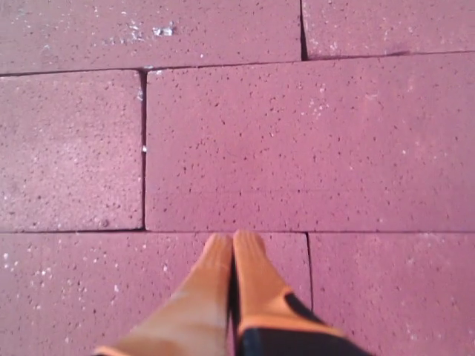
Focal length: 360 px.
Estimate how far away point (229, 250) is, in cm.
10.1
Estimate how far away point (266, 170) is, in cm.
25.4
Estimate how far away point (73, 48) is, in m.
0.281
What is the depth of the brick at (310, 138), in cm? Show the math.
True size ≈ 11.6 cm
Edges: (310, 62), (310, 229)
Size in the image = 229 - 62 = 167 px
Distance = focal length · true size / size in the image = 360 · 11.6 / 167 = 25.0 cm
